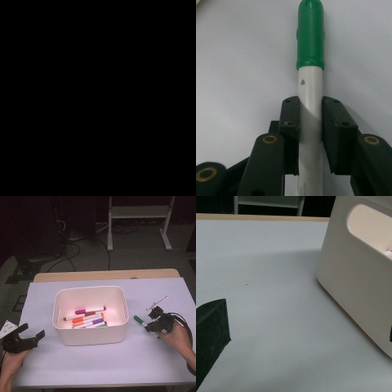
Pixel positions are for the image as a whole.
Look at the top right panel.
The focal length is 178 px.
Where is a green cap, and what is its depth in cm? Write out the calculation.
Position in the image: (309, 34)
Edge pixels: (296, 35), (323, 35)
Apparent span = 323 − 296 = 27 px
True span ≈ 1.4 cm
Depth = focal length × true span ÷ apparent span = 178 × 1.4 ÷ 27 = 9.2 cm
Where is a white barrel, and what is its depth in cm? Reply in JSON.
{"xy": [309, 118], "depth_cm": 8.7}
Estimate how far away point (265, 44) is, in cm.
12.1
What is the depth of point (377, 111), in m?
0.110
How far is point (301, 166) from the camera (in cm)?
8.5
